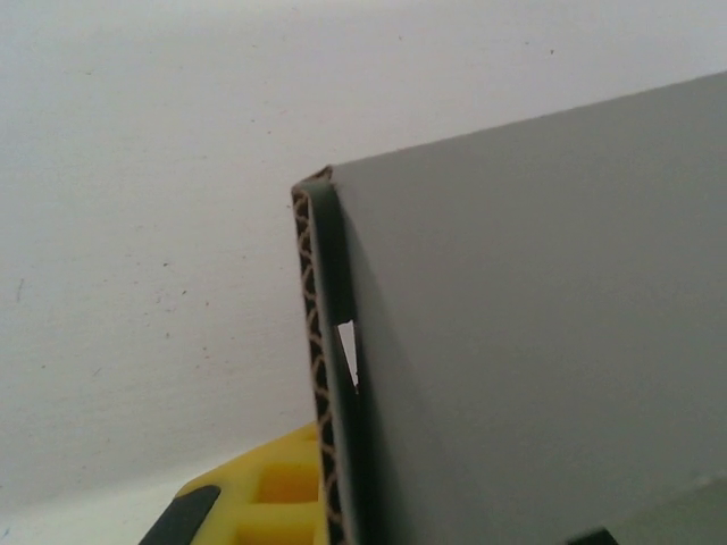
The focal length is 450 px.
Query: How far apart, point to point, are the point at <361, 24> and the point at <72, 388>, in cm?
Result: 14.7 cm
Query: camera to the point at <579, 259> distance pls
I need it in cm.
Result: 6.4 cm
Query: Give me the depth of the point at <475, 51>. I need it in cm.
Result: 16.7 cm
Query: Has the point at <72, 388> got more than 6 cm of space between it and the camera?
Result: yes
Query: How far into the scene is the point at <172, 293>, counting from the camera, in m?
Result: 0.127 m
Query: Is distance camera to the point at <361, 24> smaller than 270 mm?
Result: yes
